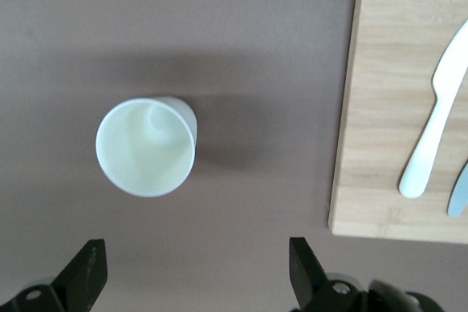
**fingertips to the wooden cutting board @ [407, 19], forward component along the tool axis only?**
10.4 cm along the approach axis.

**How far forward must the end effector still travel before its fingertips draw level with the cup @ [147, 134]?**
14.9 cm forward.

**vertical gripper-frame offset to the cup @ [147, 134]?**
A correction of 3.8 cm up.

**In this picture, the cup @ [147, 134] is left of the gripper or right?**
Left, that's it.

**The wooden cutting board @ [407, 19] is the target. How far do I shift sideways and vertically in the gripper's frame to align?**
The gripper should go 16.7 cm to the right and 13.9 cm up.

